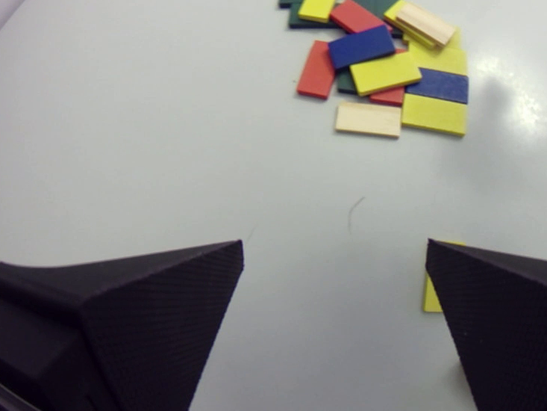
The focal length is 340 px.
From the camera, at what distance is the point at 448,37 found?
18.0 centimetres

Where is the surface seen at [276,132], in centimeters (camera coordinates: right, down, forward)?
(0.2, -4.6, 21.5)

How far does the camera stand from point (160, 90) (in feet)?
0.803

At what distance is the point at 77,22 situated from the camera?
0.298m

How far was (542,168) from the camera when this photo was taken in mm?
167

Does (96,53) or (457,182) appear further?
(96,53)

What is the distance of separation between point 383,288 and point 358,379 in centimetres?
5.9

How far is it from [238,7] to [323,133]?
0.134m

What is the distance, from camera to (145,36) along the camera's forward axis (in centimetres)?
26.1

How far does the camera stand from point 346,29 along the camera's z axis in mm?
206

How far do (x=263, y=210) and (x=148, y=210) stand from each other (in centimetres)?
8.6

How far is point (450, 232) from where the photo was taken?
17.9 cm

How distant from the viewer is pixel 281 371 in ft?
0.631

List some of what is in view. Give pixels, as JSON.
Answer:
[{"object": "loose yellow brick", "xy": [431, 294]}]

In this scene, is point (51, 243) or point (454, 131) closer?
point (454, 131)

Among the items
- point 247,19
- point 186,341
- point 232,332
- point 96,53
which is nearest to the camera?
point 186,341

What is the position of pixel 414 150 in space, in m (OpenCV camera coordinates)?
(0.085, -0.032, 0.191)

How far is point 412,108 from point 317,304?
0.132 m
